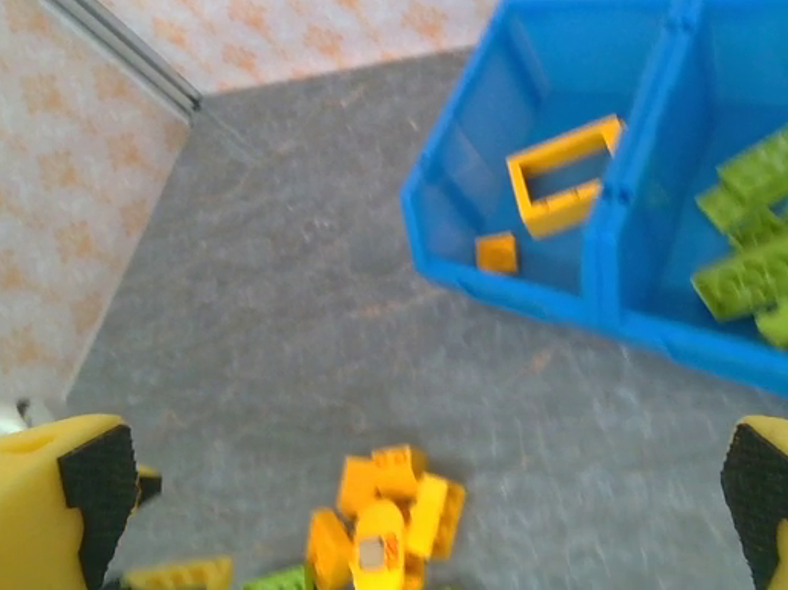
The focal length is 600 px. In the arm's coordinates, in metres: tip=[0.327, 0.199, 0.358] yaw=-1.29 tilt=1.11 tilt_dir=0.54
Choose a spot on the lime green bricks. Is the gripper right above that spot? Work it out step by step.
Lime green bricks: at (773, 239)
Going straight down, the gripper lands at: (692, 571)
Error right in the image ≈ 0.093 m
Error up in the image ≈ 0.176 m
Image right, in the arm's axes = (cos(yaw), sin(yaw)) = (cos(-1.29), sin(-1.29)) = (0.277, -0.961)
Image up, in the arm's axes = (-sin(yaw), cos(yaw)) = (0.961, 0.277)
Move = error right * image right + error up * image up = 0.093 * (0.277, -0.961) + 0.176 * (0.961, 0.277) = (0.195, -0.041) m
Target = tip + move = (0.327, 0.199) + (0.195, -0.041) = (0.522, 0.158) m
Length of the move = sqrt(0.195^2 + (-0.041)^2) = 0.199 m
Lined up (within 0.02 m)? 0.199 >= 0.02, so no
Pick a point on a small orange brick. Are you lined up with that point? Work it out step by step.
Small orange brick: at (496, 251)
Going straight down, the gripper lands at: (692, 571)
Error right in the image ≈ -0.097 m
Error up in the image ≈ 0.229 m
Image right, in the arm's axes = (cos(yaw), sin(yaw)) = (cos(-1.29), sin(-1.29)) = (0.277, -0.961)
Image up, in the arm's axes = (-sin(yaw), cos(yaw)) = (0.961, 0.277)
Move = error right * image right + error up * image up = -0.097 * (0.277, -0.961) + 0.229 * (0.961, 0.277) = (0.193, 0.157) m
Target = tip + move = (0.327, 0.199) + (0.193, 0.157) = (0.520, 0.356) m
Length of the move = sqrt(0.193^2 + 0.157^2) = 0.249 m
Lined up (within 0.02 m)? 0.249 >= 0.02, so no
